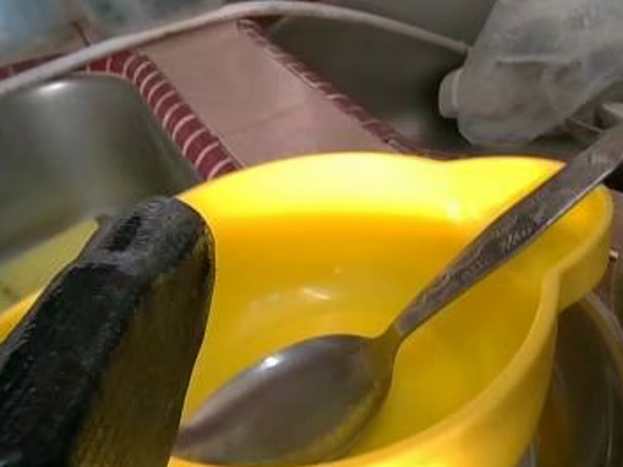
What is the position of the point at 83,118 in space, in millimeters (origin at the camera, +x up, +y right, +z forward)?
(80, -157, 498)

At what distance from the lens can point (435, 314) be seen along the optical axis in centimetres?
17.4

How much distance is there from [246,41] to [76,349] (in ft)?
1.376

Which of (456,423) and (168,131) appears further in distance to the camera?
(168,131)

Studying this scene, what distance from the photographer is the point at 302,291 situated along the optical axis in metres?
0.213

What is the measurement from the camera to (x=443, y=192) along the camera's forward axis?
0.198 m

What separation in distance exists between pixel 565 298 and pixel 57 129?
0.432m

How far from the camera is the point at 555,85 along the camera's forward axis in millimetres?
525

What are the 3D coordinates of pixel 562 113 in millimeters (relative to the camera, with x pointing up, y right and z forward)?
(91, 188, 520)

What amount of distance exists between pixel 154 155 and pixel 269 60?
0.094m

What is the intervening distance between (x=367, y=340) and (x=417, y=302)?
0.052 feet

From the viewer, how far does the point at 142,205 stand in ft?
0.331

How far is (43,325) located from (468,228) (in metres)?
0.140

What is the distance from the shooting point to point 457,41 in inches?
23.46

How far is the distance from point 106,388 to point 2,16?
1.595 feet

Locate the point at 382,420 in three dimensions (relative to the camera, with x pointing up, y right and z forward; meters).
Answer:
(-0.045, 0.017, 0.173)

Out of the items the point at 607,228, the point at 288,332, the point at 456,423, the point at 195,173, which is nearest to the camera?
the point at 456,423

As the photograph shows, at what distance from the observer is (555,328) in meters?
0.137

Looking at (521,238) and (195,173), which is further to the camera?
(195,173)

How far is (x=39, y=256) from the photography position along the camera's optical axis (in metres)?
0.525

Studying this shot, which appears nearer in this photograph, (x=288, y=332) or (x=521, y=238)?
(x=521, y=238)

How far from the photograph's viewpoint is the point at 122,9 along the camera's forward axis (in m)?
0.467

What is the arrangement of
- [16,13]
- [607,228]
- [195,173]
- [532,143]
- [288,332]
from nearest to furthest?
1. [607,228]
2. [288,332]
3. [195,173]
4. [16,13]
5. [532,143]
